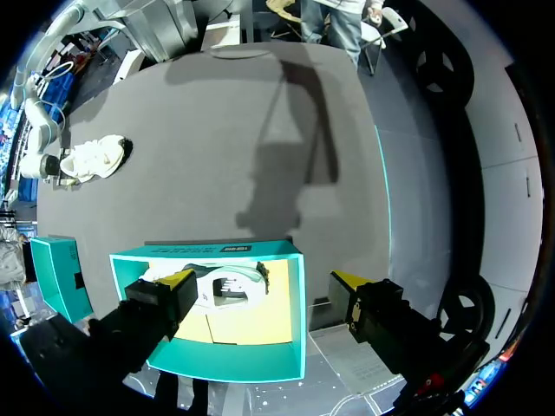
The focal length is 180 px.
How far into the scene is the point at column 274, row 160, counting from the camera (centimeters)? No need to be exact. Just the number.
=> 41
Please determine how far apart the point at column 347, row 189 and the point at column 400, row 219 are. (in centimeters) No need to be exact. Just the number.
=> 128
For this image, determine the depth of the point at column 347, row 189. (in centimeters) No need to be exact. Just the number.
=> 42
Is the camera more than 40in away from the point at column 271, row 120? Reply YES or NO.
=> NO
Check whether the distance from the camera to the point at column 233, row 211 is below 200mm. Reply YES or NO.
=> NO
